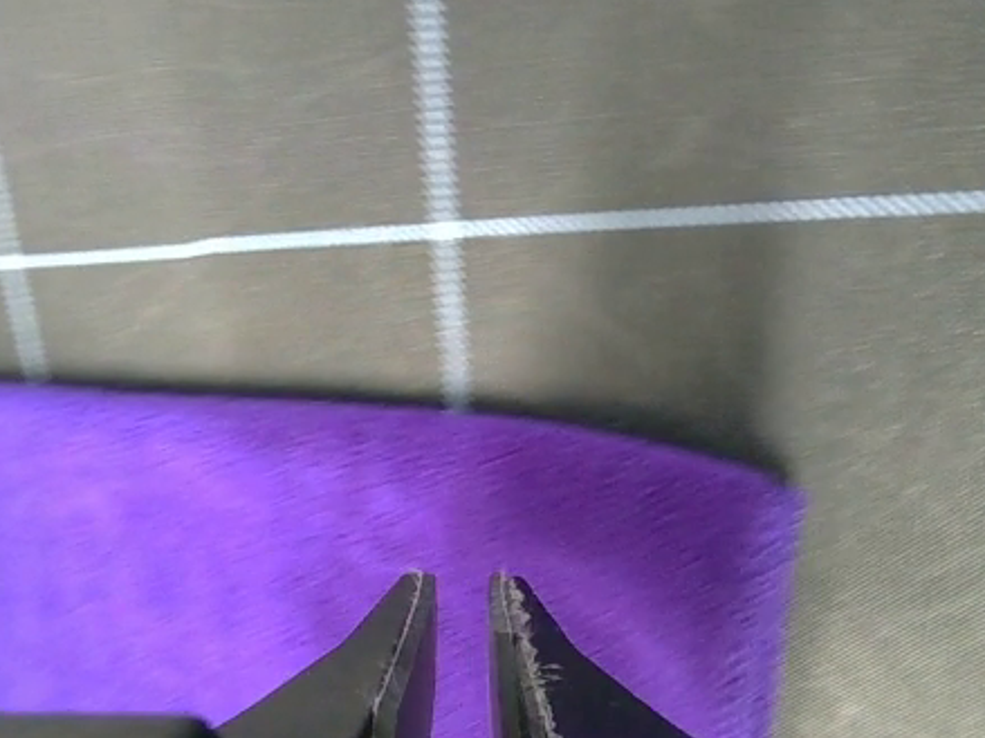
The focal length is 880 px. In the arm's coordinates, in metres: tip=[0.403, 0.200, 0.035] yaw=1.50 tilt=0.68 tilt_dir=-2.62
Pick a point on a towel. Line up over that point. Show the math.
Towel: at (158, 519)
Where the gripper would land: (501, 561)
Error right in the picture ≈ -0.084 m
Error up in the picture ≈ -0.005 m (measured parallel to the ground, though from here the point appears above the landing spot)
Picture right, in the arm's axes = (cos(yaw), sin(yaw)) = (cos(1.50), sin(1.50)) = (0.071, 0.997)
Picture up, in the arm's axes = (-sin(yaw), cos(yaw)) = (-0.997, 0.071)
Move = error right · picture right + error up · picture up = -0.084 · (0.071, 0.997) + (-0.005) · (-0.997, 0.071) = (-0.001, -0.084) m
New position = tip + move = (0.403, 0.200) + (-0.001, -0.084) = (0.402, 0.116) m
Distance to move = √((-0.001)² + (-0.084)²) = 0.084 m
Lined up before the move (within 0.02 m)? 0.084 ≥ 0.02, so no
